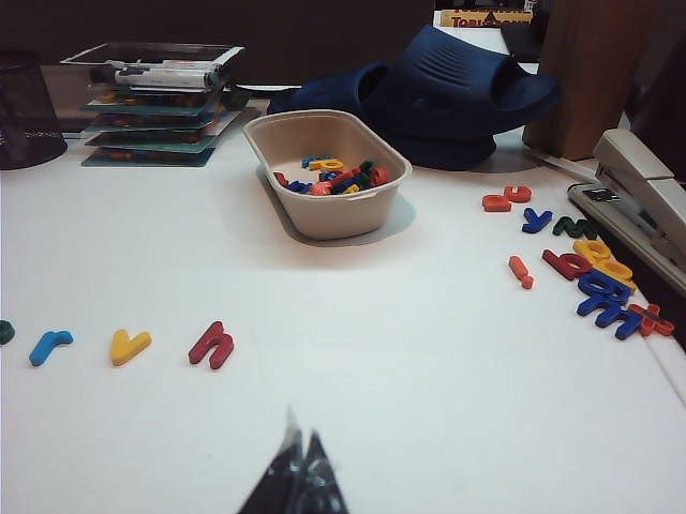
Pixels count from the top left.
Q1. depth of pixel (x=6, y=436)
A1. ~244 mm

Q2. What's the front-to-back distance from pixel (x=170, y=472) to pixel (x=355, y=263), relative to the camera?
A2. ~137 mm

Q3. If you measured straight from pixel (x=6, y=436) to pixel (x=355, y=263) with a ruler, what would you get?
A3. ~230 mm

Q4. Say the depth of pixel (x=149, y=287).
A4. ~344 mm

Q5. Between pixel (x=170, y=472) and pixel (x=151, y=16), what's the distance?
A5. ~592 mm

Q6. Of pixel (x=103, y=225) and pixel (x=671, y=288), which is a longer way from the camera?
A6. Pixel (x=103, y=225)

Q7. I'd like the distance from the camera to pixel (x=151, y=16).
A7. ~624 mm

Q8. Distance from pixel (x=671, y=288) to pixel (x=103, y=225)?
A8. ~437 mm

